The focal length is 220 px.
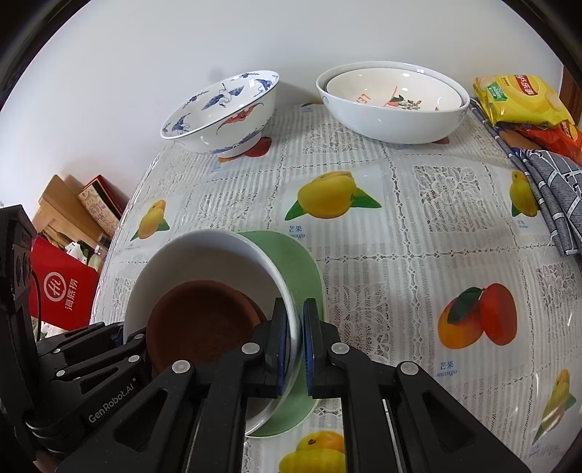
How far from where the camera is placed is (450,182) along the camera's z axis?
7.22 inches

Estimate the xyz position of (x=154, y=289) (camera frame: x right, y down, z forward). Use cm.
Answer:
(-9.8, 2.9, 13.1)

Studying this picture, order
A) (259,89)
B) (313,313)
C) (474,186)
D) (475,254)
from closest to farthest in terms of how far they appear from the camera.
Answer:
1. (313,313)
2. (475,254)
3. (474,186)
4. (259,89)

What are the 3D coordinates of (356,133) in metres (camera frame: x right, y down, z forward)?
(0.079, -0.148, 0.256)

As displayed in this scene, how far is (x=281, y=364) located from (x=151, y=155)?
0.560m

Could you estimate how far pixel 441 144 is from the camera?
0.215m

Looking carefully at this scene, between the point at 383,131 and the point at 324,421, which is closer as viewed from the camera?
the point at 324,421

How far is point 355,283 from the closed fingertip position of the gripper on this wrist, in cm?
5.9

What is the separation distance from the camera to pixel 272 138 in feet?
0.950

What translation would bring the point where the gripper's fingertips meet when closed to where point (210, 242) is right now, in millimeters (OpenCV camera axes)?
(-54, -40, 2)

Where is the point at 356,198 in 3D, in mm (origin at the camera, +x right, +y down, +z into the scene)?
(56, -46, 198)

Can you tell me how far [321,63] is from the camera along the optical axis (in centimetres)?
27.0

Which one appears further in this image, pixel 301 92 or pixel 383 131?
pixel 301 92

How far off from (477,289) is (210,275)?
20.5 centimetres

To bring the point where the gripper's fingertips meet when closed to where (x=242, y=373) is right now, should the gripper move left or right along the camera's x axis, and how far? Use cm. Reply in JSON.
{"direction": "left", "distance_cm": 1.9}

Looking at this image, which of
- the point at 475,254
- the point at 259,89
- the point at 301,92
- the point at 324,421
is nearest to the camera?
the point at 324,421

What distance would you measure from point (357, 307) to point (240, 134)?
0.731ft

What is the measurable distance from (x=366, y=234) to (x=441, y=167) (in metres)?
0.123

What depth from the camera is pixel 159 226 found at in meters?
0.259

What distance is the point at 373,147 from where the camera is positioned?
0.235 m

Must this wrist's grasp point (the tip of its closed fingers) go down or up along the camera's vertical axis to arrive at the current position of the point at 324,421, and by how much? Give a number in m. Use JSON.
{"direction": "down", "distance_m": 0.085}

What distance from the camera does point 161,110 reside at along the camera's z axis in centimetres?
33.0

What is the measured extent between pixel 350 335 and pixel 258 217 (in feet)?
0.452

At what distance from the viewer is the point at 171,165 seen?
0.333m

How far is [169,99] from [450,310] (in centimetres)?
52.7

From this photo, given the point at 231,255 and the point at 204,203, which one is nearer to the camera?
the point at 231,255

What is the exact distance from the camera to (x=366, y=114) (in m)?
0.179
